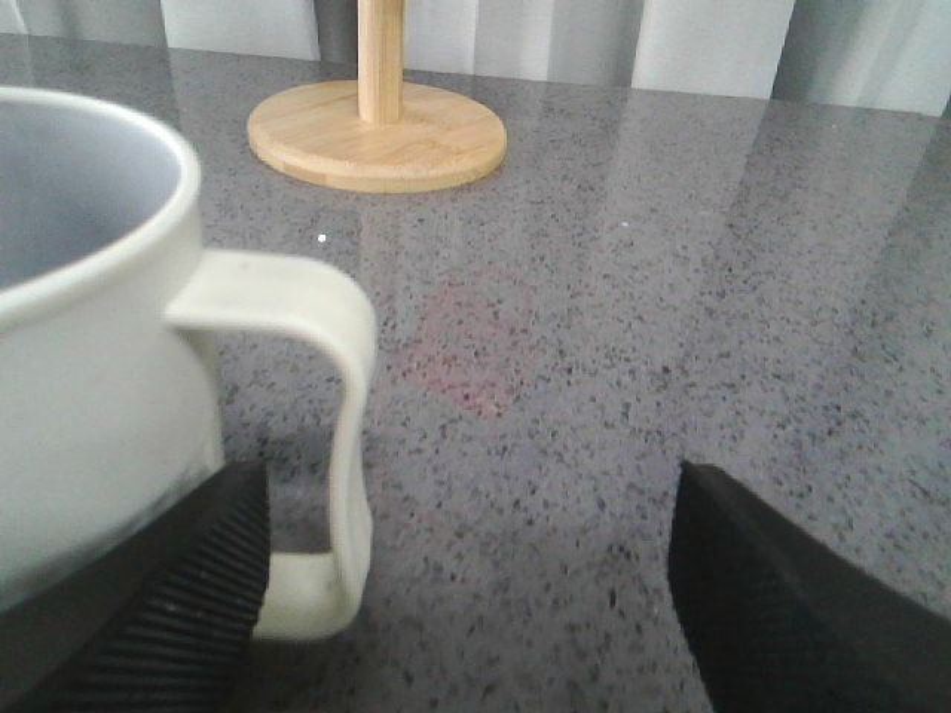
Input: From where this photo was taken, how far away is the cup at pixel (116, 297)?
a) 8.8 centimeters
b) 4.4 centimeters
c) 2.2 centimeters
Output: a
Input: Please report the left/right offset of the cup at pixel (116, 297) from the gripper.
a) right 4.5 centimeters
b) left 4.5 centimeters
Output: b
